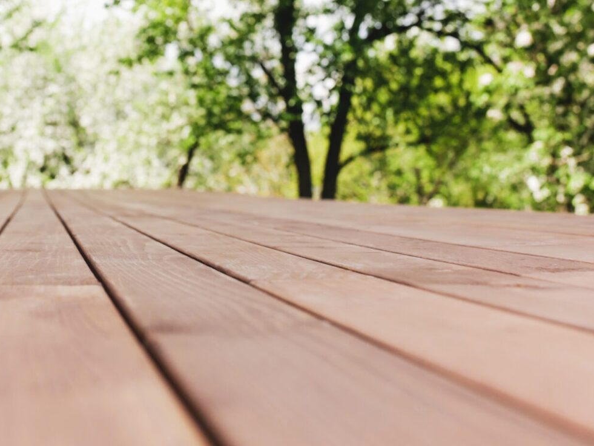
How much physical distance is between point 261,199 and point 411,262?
3189 mm

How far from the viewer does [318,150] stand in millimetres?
15815

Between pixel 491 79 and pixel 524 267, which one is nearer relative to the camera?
pixel 524 267

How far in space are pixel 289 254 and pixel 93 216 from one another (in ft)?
4.42

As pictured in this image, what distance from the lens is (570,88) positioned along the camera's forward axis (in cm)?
576

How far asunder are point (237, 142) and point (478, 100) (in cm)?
667

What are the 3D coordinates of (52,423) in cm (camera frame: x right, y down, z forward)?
(-14, 12, 43)

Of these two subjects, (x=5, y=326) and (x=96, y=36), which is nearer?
(x=5, y=326)

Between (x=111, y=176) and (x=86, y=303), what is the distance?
1397 cm

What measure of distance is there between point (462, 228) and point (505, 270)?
947 millimetres

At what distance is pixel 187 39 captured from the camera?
837cm

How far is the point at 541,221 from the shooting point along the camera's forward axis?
247 cm

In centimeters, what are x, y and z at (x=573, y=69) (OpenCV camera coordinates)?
(196, -110, 570)

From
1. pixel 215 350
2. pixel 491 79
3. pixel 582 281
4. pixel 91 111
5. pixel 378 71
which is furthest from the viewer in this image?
pixel 91 111

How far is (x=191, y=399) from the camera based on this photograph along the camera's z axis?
0.47 meters

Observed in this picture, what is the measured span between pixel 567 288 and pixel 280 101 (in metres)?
7.88

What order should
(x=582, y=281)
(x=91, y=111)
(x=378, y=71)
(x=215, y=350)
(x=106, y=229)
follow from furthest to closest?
1. (x=91, y=111)
2. (x=378, y=71)
3. (x=106, y=229)
4. (x=582, y=281)
5. (x=215, y=350)

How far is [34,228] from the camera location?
1.92 m

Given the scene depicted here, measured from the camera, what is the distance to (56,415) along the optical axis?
1.44 ft

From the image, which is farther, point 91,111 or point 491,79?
point 91,111

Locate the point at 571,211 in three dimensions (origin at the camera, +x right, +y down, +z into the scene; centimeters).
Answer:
(211, -9, 619)

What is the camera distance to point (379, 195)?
46.0 ft

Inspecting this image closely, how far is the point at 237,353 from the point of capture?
1.93 feet
